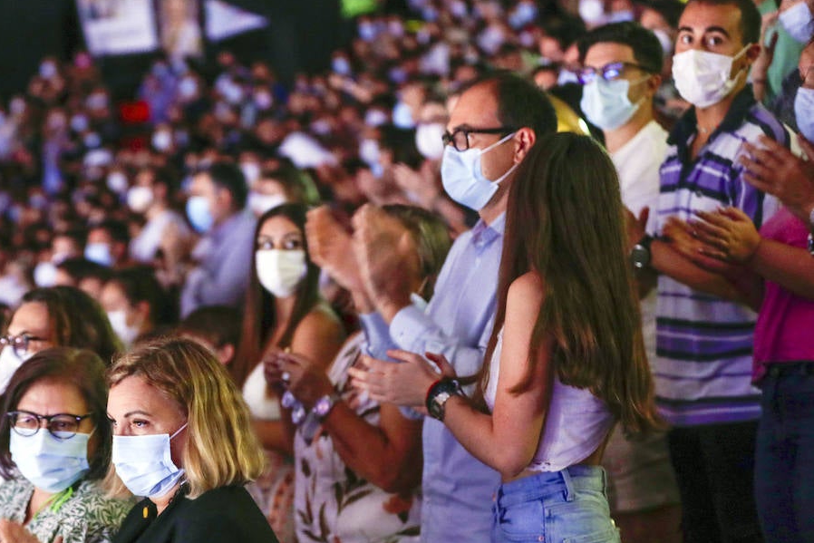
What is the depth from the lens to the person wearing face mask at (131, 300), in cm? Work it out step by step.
Edge pixels: (115, 270), (147, 336)
Physical size across the line of sight ≈ 25.8 cm
Apparent size = sqrt((147 - 115)^2 + (336 - 270)^2) = 73 px
Focal length ≈ 2710 px
Depth = focal length * physical size / apparent size = 2710 * 25.8 / 73 = 957.8 cm
